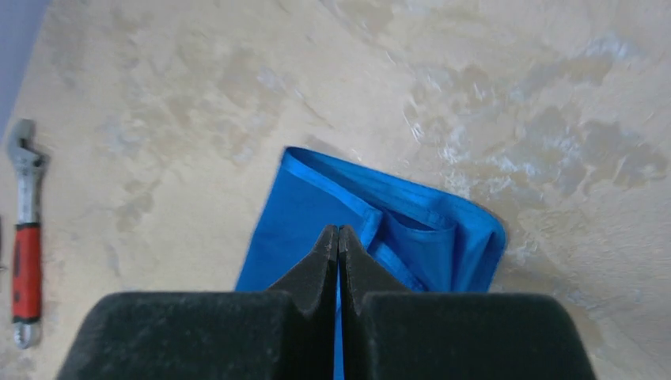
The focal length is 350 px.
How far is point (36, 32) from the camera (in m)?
0.417
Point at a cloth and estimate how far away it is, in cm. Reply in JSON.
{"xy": [432, 237], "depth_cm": 18.1}
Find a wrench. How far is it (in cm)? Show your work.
Position in the image: (28, 161)
Edges: (25, 119), (33, 345)
Size in the image = sqrt((33 - 25)**2 + (345 - 119)**2) = 226 px
Physical size ~ 25.6 cm
Distance = focal length * physical size / size in the image = 350 * 25.6 / 226 = 39.6 cm
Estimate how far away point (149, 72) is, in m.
0.314
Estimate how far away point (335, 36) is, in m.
0.228
